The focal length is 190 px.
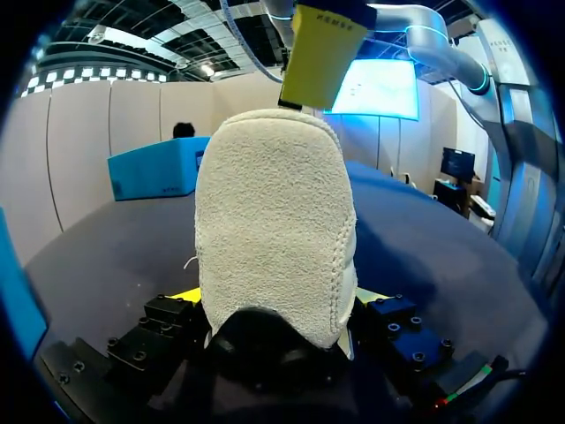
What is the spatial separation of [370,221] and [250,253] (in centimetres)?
25.3

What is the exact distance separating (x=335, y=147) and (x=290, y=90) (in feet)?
0.320

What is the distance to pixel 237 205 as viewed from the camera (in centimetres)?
6.4

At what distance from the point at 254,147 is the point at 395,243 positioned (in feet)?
0.717

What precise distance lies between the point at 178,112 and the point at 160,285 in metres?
2.702

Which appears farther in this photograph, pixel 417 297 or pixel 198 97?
pixel 198 97

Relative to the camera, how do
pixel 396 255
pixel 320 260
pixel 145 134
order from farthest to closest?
1. pixel 145 134
2. pixel 396 255
3. pixel 320 260

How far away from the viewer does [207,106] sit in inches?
88.31

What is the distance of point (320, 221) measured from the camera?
6.4cm

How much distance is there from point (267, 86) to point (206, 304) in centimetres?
257.6

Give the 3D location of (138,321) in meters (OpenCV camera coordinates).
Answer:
(-0.115, 0.085, 0.100)

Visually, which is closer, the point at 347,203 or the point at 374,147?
the point at 347,203

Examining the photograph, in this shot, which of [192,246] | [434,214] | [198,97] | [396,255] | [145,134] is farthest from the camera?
[198,97]

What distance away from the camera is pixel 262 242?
0.207ft

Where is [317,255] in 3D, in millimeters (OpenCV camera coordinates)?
(13, 14, 64)

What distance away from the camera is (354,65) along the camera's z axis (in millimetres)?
1361

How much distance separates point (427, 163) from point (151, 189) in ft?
8.812

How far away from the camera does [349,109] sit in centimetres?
163.5

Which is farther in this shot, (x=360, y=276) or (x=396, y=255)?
(x=396, y=255)

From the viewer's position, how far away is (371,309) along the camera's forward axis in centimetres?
7.2

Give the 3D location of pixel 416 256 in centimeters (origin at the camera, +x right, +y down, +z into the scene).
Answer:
(16.0, 4.8, 17.5)

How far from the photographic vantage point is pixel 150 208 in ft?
1.126

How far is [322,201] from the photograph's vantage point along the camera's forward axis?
0.212 ft
